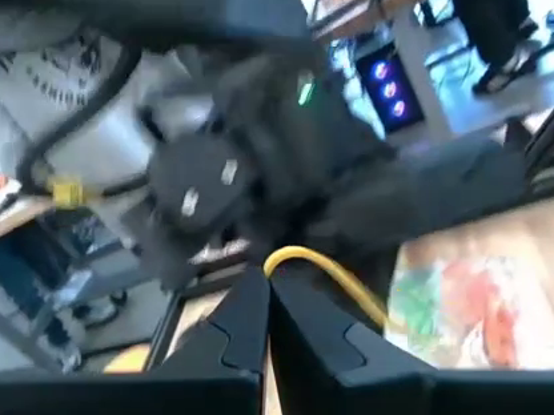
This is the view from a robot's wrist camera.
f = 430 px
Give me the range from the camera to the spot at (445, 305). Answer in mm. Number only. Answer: 474
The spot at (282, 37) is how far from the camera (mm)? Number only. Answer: 182
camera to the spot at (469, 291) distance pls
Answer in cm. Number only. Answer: 47.4
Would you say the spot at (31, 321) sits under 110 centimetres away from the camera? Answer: nope
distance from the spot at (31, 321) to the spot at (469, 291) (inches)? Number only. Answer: 87.4
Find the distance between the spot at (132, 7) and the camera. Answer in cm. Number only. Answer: 12.2
